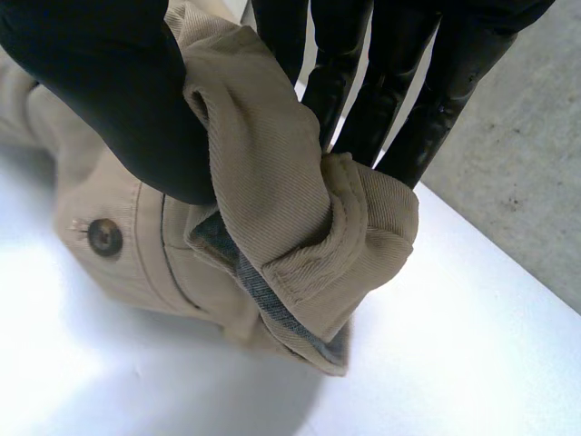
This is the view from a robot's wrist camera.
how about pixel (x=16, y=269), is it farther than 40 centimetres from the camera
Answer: No
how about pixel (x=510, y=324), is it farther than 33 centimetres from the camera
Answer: Yes
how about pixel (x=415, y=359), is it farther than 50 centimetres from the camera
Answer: No
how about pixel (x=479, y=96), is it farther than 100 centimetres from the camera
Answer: No
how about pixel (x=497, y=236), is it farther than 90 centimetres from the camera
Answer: No
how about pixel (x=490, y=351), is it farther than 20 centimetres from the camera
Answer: Yes
